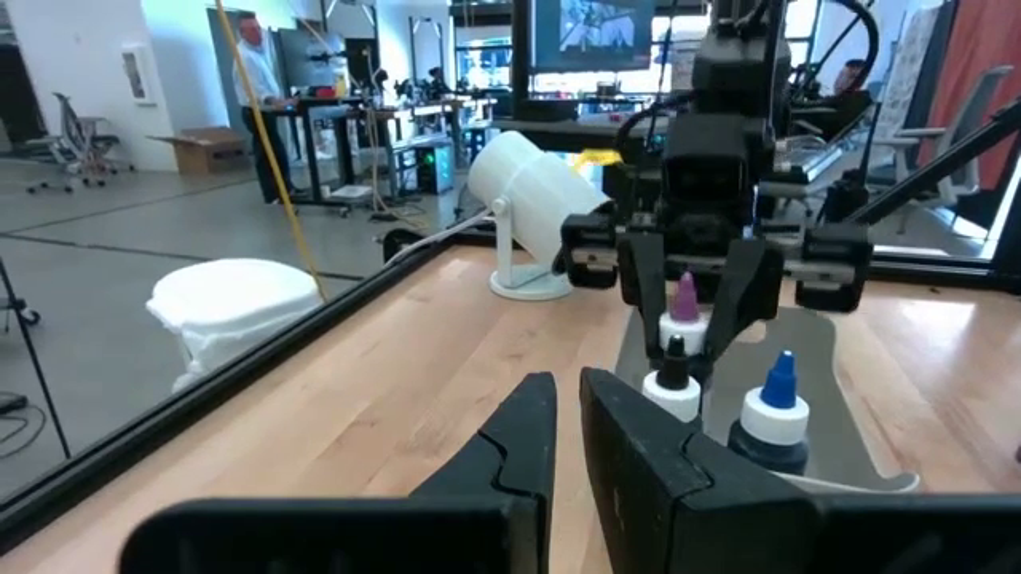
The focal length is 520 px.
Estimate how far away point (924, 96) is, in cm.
340.2
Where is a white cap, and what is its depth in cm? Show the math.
Pixel: (777, 424)
Opposite edges: (743, 410), (806, 426)
Apparent span = √((806 - 743)² + (426 - 410)²) = 65 px
Real span ≈ 2.9 cm
Depth = focal length × real span / apparent span = 520 × 2.9 / 65 = 23.2 cm
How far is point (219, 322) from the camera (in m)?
1.112
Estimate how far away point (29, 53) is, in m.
4.320
